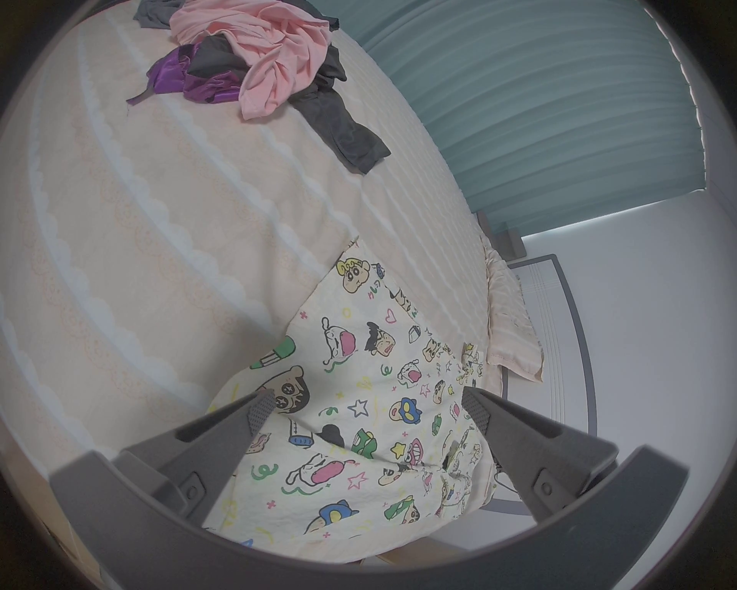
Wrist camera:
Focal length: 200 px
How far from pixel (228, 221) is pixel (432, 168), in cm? 72.6
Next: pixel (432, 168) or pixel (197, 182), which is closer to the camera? pixel (197, 182)
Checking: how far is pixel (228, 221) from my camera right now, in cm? 13.8
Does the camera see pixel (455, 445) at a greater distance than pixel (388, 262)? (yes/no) yes
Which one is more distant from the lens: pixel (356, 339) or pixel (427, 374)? pixel (427, 374)
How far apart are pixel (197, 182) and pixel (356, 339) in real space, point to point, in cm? 20.5
